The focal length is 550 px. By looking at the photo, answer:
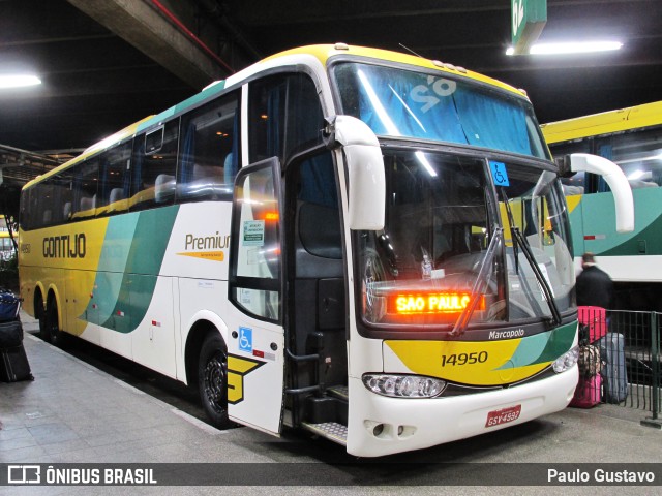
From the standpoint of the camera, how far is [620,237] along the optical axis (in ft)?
29.0

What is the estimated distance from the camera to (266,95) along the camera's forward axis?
5129mm

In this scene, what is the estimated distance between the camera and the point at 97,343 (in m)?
9.34

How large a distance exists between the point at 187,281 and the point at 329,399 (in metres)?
2.55

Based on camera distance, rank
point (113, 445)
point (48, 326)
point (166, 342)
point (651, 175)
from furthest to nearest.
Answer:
1. point (48, 326)
2. point (651, 175)
3. point (166, 342)
4. point (113, 445)

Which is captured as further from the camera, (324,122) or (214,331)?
(214,331)

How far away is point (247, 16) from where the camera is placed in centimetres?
1180

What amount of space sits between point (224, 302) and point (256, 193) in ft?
4.07

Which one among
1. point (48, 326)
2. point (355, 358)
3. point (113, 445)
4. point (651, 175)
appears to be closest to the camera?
point (355, 358)

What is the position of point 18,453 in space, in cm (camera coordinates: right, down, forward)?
(-286, 188, 498)

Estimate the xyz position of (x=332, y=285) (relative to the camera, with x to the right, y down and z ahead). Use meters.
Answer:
(0.01, 0.33, 4.84)

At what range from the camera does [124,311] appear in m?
8.09

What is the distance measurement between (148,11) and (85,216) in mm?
3816

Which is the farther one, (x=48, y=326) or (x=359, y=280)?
(x=48, y=326)

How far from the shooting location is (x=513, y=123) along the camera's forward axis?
5203 mm

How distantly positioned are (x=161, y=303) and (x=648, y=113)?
317 inches

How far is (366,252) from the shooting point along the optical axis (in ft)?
13.4

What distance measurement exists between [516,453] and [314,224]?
8.86 ft

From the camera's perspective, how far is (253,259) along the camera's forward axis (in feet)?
16.4

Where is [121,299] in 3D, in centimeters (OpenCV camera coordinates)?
(-315, 77, 820)

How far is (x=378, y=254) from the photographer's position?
4.15 metres

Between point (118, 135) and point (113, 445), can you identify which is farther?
point (118, 135)

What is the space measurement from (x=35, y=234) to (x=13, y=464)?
9.49m
